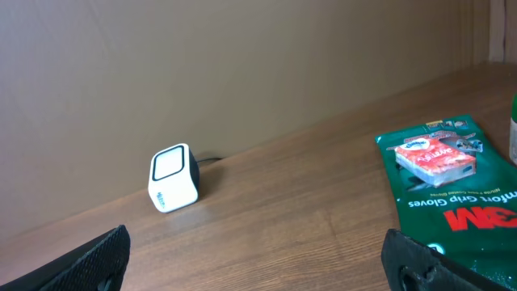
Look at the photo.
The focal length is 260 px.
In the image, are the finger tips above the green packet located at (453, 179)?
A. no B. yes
A. no
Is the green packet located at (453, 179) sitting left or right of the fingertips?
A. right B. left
A. right
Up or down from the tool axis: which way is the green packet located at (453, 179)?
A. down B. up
A. down
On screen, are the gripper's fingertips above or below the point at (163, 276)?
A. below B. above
B. above
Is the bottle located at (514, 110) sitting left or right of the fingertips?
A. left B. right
B. right
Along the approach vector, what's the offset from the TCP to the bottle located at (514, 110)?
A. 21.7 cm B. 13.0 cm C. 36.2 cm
A. 21.7 cm
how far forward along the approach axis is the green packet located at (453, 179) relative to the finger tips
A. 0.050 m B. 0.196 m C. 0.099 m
B. 0.196 m
